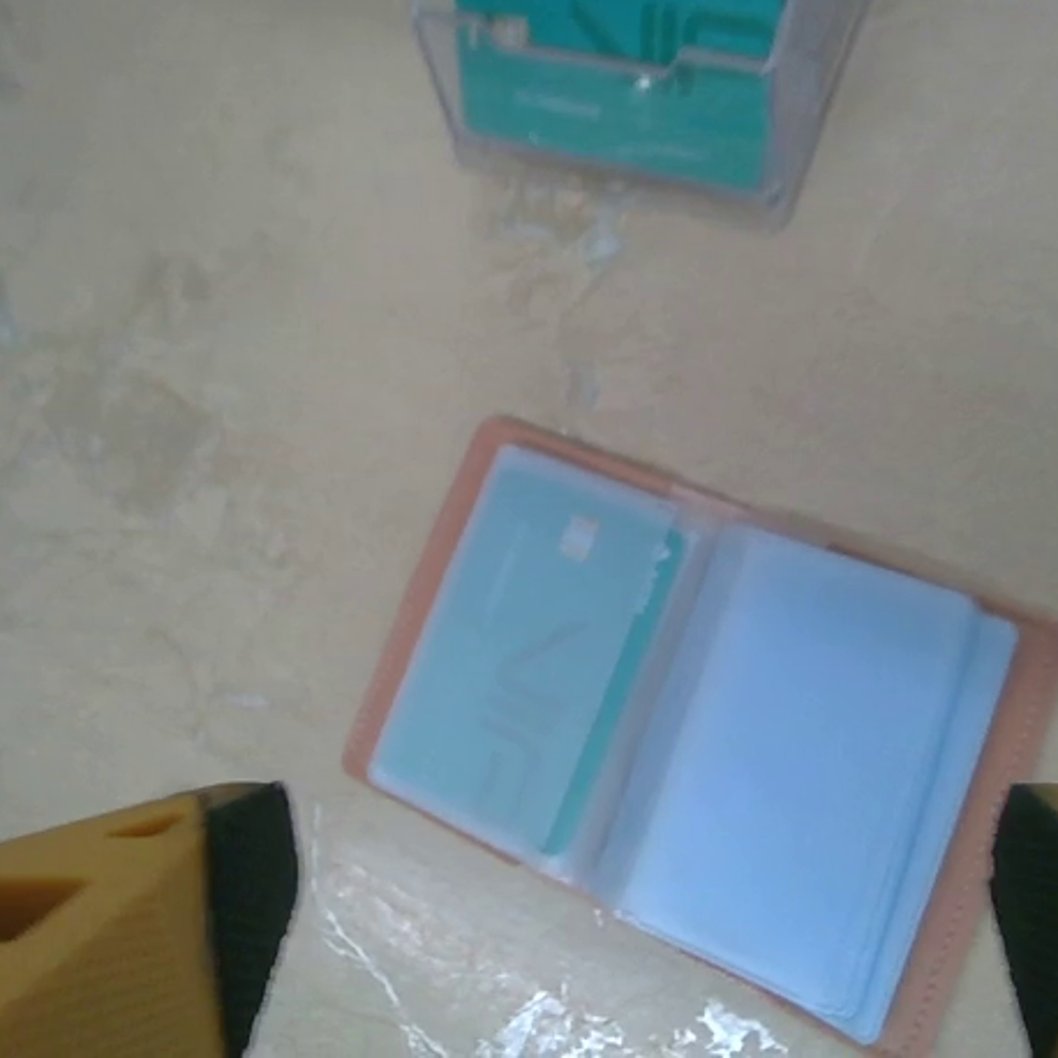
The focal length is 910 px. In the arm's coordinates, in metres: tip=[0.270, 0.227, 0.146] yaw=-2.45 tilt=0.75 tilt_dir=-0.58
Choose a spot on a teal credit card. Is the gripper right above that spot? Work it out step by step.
Teal credit card: at (564, 562)
Where the gripper would land: (783, 769)
Offset right in the picture ≈ -0.054 m
Offset up in the picture ≈ 0.050 m
Picture right, in the arm's axes = (cos(yaw), sin(yaw)) = (cos(-2.45), sin(-2.45)) = (-0.770, -0.638)
Picture up, in the arm's axes = (-sin(yaw), cos(yaw)) = (0.638, -0.770)
Move = offset right × picture right + offset up × picture up = -0.054 × (-0.770, -0.638) + 0.050 × (0.638, -0.770) = (0.073, -0.004) m
New position = tip + move = (0.270, 0.227) + (0.073, -0.004) = (0.343, 0.223) m
Distance to move = √(0.073² + (-0.004)²) = 0.073 m
Lined up (within 0.02 m)? 0.073 ≥ 0.02, so no
